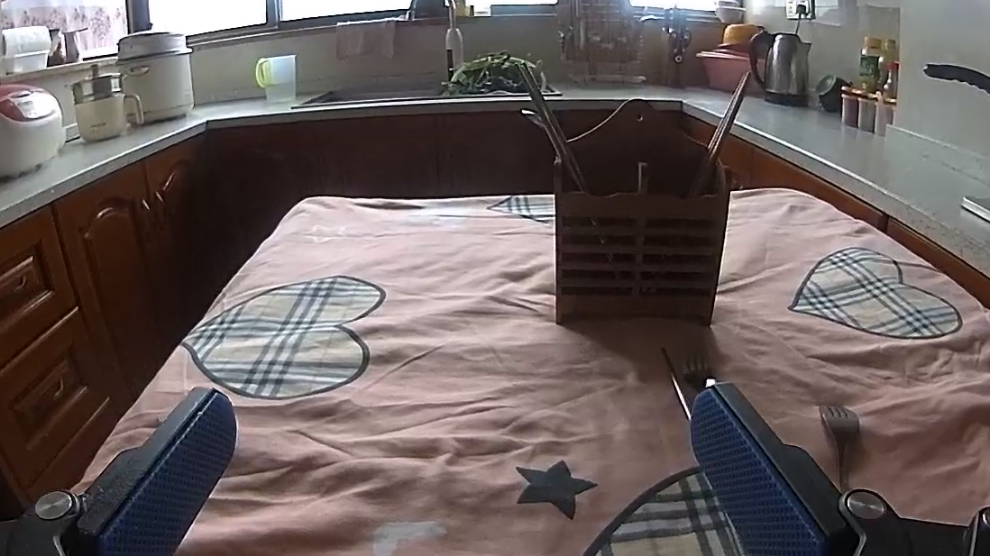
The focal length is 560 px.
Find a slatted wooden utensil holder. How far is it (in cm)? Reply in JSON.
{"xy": [631, 252], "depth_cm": 44.3}
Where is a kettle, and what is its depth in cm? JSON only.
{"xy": [777, 53], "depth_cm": 144.5}
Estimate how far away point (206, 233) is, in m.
1.596
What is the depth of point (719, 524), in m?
0.247
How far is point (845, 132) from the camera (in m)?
1.033
